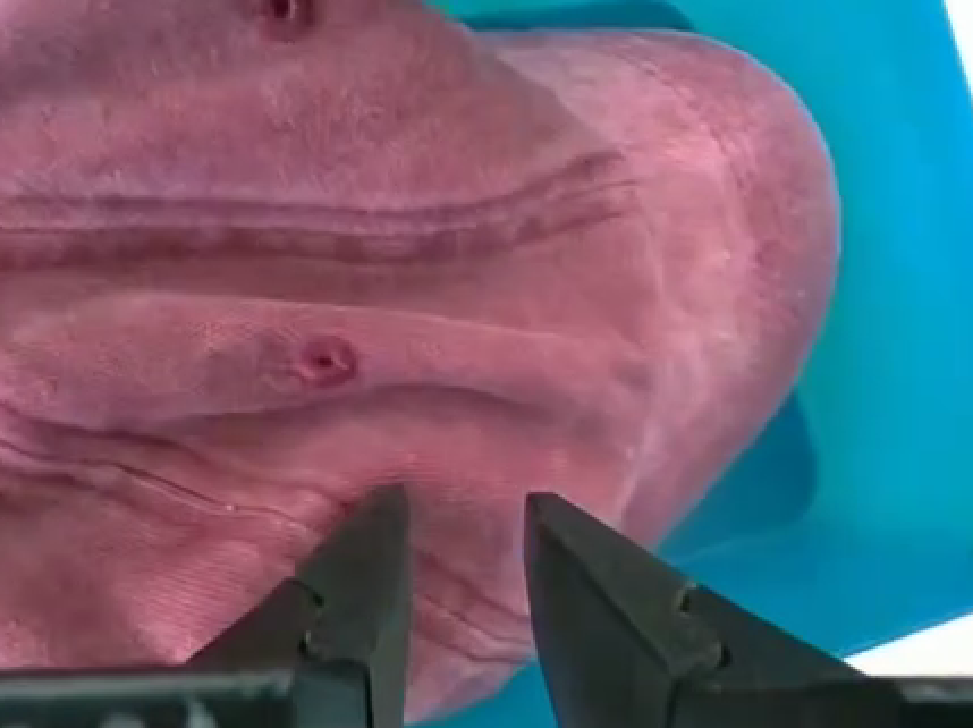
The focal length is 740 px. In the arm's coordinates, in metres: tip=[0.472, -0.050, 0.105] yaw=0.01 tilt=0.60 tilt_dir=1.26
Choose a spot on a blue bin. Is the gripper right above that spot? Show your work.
Blue bin: at (899, 511)
Going straight down, the gripper lands at: (385, 535)
Error right in the picture ≈ 0.132 m
Error up in the picture ≈ 0.006 m
Picture right, in the arm's axes = (cos(yaw), sin(yaw)) = (cos(0.01), sin(0.01)) = (1.000, 0.010)
Picture up, in the arm's axes = (-sin(yaw), cos(yaw)) = (-0.010, 1.000)
Move = error right * picture right + error up * picture up = 0.132 * (1.000, 0.010) + 0.006 * (-0.010, 1.000) = (0.132, 0.007) m
Target = tip + move = (0.472, -0.050) + (0.132, 0.007) = (0.604, -0.043) m
Length of the move = sqrt(0.132^2 + 0.007^2) = 0.132 m
Lined up (within 0.02 m)? 0.132 >= 0.02, so no
